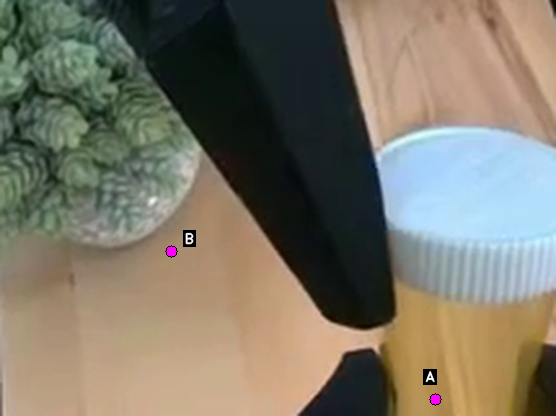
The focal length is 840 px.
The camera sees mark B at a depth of 0.439 metres.
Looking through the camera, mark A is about 0.097 metres away.
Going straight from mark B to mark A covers 0.349 metres.
